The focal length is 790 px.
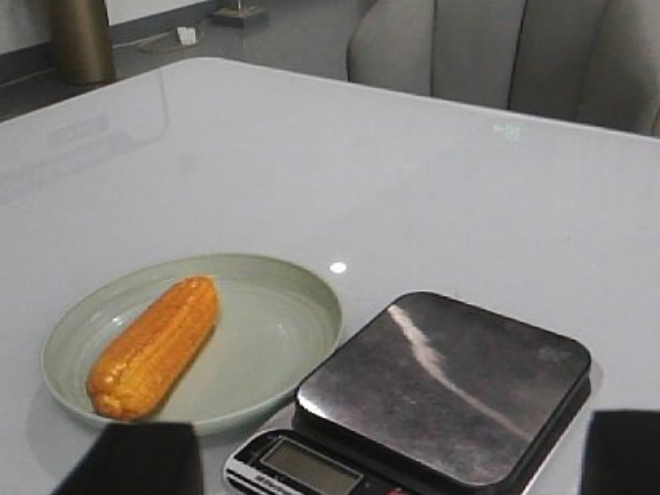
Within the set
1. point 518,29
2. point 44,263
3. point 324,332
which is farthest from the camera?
point 518,29

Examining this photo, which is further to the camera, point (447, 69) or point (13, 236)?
point (447, 69)

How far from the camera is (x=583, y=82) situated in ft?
3.702

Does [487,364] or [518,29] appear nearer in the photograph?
[487,364]

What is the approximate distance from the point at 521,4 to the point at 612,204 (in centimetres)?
59.4

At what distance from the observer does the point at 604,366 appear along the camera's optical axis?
0.513m

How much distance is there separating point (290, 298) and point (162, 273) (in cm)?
10.4

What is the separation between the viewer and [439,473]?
0.391 metres

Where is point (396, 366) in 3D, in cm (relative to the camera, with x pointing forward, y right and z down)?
(46.6, 4.0, 7.0)

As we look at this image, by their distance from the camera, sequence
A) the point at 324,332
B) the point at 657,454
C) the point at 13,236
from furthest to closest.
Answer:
the point at 13,236
the point at 324,332
the point at 657,454

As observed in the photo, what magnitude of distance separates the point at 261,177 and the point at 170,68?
43.8cm

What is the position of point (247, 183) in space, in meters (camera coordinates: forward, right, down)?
(0.806, -0.083, -0.065)

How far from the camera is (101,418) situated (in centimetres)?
45.5

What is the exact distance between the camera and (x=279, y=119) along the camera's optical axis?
3.171ft

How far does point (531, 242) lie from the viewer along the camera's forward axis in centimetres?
66.3

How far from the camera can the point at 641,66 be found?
1.026m

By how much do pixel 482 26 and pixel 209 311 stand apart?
84.9 centimetres

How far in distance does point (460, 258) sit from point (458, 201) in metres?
0.110

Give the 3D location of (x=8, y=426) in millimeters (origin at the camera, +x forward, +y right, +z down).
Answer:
(503, -198, 111)

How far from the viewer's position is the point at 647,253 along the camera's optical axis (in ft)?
2.086

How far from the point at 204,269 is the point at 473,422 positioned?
27.6cm

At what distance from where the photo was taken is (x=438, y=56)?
1253mm
